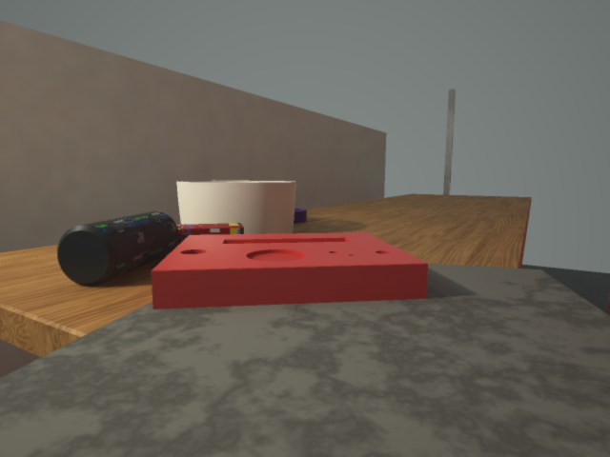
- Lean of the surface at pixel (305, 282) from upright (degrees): 0
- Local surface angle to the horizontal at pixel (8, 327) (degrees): 90
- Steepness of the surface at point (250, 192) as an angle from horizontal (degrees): 88
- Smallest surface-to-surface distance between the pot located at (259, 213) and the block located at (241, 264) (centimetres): 12
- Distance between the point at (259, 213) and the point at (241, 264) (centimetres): 27
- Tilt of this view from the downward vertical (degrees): 82
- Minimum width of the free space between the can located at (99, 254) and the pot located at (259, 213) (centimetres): 10
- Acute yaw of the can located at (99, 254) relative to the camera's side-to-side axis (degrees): 84
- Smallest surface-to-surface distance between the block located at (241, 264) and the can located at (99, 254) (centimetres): 2
